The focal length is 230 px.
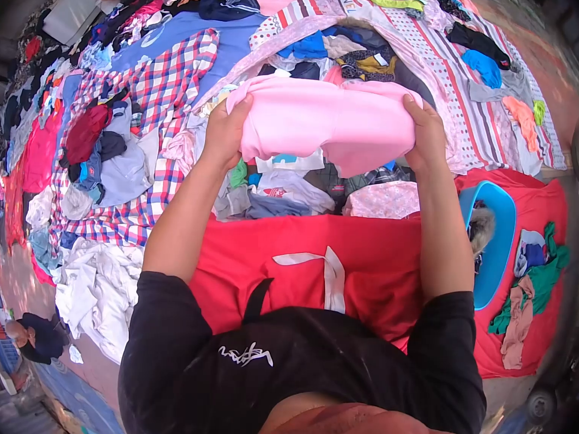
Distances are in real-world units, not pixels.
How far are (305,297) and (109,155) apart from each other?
1149 millimetres

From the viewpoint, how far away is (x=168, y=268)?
0.343m

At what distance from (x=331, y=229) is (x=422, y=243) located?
26.1 cm

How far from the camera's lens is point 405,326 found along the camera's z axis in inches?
16.15

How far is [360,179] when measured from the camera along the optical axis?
696 mm

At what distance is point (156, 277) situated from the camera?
339 mm

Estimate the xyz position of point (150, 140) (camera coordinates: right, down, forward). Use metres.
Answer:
(-0.702, -0.382, 0.973)

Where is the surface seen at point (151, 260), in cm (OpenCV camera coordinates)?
(-23.3, 7.6, 34.0)

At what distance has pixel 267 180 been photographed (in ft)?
2.668

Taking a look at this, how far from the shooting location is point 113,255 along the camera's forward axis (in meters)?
0.981

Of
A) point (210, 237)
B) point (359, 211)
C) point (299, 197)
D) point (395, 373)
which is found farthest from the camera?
point (299, 197)

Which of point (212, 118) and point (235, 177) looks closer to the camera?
point (212, 118)

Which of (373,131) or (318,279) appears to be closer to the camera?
(373,131)

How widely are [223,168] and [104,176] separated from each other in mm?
1089

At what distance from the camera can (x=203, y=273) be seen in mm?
432

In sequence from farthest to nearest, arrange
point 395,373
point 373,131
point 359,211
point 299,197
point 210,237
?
point 299,197 → point 359,211 → point 210,237 → point 373,131 → point 395,373

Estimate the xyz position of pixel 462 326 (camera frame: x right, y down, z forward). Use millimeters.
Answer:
(258, 163, 244)

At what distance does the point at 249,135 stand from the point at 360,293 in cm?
38.7

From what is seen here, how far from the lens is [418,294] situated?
380 mm

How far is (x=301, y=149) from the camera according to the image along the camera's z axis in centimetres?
35.4

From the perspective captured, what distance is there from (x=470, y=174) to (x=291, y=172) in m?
0.760

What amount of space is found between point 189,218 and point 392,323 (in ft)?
1.458

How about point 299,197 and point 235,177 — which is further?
point 235,177
